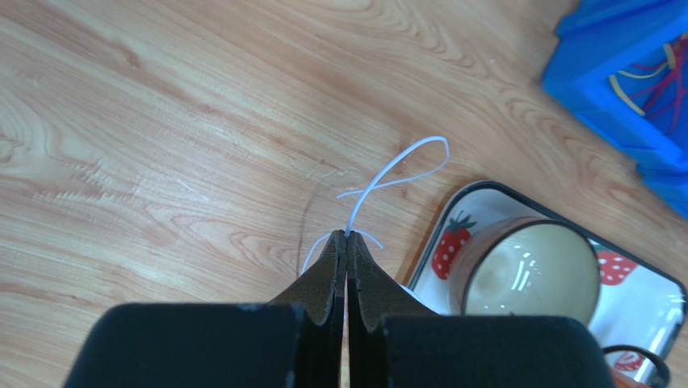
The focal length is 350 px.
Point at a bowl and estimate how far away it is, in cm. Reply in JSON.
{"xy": [524, 272], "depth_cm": 31.9}
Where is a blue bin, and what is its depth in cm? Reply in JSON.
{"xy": [614, 32], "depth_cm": 25.4}
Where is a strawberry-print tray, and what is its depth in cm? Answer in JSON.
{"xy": [639, 315], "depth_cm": 39.8}
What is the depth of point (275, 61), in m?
0.258
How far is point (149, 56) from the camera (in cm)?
23.6
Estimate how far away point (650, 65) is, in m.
0.345
